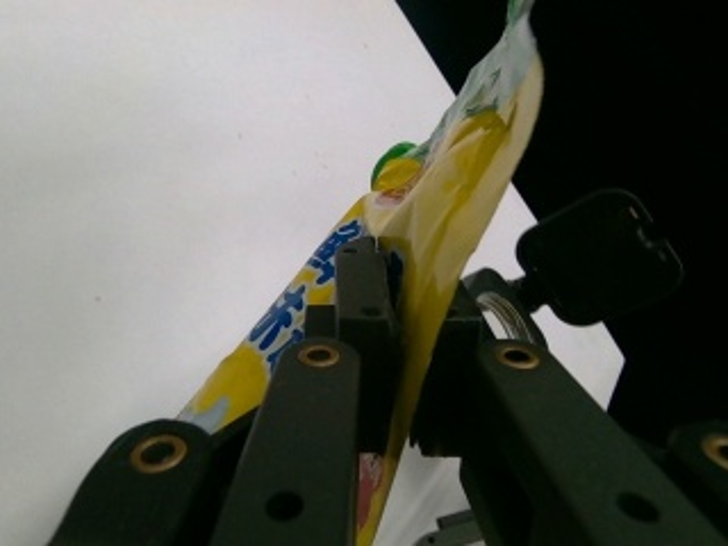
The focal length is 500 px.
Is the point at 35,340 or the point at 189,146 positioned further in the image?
the point at 189,146

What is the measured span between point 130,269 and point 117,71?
124 mm

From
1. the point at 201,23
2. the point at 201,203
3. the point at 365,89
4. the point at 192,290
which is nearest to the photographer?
the point at 192,290

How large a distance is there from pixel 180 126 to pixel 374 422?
26.4 centimetres

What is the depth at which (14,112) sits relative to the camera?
9.08 inches

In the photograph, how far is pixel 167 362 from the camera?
23.5 centimetres

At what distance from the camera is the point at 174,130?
28.8 cm

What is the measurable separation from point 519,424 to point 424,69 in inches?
20.20

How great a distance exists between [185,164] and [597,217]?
23.9 centimetres

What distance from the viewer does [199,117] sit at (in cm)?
30.5

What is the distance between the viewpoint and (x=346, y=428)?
0.06 m

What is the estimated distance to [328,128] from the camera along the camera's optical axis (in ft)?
1.26

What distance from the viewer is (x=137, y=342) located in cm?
22.9

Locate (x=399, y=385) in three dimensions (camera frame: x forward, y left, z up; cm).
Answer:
(8.4, -0.6, -1.9)

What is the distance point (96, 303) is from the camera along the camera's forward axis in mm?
223

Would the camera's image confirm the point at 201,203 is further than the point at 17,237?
Yes

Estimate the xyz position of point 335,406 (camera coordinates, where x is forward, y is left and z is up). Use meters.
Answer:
(0.063, 0.004, -0.017)
